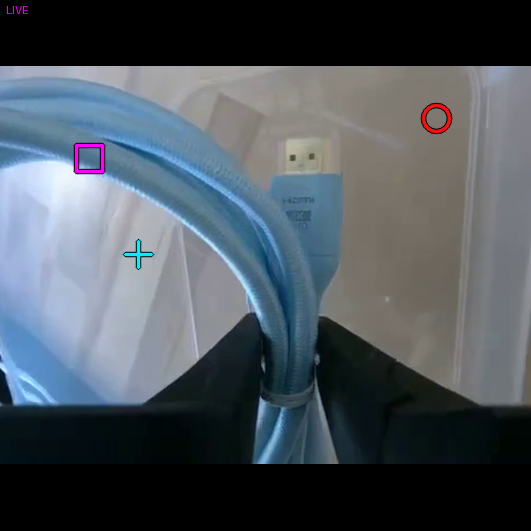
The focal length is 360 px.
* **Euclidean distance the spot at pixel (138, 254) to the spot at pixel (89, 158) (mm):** 126
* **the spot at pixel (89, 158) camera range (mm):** 74
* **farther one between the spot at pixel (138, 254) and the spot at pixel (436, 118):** spot at pixel (138, 254)
